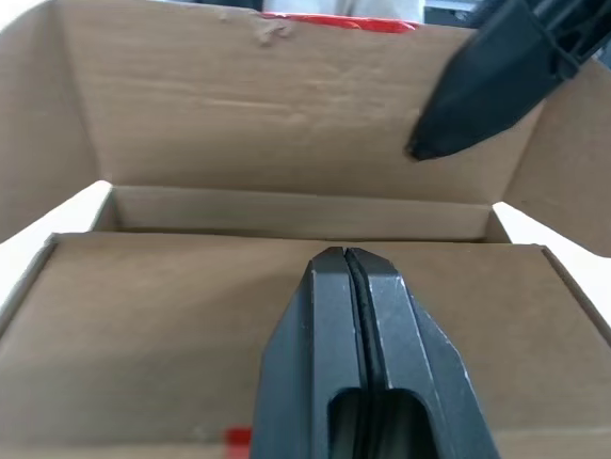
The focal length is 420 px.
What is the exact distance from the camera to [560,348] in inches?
4.07

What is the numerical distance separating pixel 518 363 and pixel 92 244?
0.117m

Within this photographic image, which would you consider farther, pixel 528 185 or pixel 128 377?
pixel 528 185

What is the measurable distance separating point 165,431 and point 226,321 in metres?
0.027

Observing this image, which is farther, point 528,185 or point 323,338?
point 528,185

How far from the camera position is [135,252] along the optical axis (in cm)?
11.7

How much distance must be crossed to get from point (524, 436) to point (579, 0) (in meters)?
0.103

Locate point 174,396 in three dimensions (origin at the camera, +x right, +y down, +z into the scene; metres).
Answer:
(-0.027, 0.035, 0.087)

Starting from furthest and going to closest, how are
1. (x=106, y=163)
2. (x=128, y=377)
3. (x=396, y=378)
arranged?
(x=106, y=163) > (x=128, y=377) > (x=396, y=378)

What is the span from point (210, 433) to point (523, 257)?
0.338ft

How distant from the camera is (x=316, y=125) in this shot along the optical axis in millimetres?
120

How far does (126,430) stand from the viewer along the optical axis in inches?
3.26

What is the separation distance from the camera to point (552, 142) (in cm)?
12.7

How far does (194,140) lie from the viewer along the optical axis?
0.121 metres

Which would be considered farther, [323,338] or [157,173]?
[157,173]

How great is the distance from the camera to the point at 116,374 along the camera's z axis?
0.301ft

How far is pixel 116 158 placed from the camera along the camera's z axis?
0.408 feet

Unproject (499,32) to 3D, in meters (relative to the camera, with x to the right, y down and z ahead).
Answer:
(0.050, -0.051, 0.106)

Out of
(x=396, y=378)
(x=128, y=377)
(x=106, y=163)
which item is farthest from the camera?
(x=106, y=163)

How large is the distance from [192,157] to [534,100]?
3.79 inches

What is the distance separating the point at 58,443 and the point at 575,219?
0.471 ft

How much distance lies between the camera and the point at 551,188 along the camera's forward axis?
12.8 centimetres

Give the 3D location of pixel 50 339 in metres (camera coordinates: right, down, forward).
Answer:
(-0.059, 0.026, 0.098)
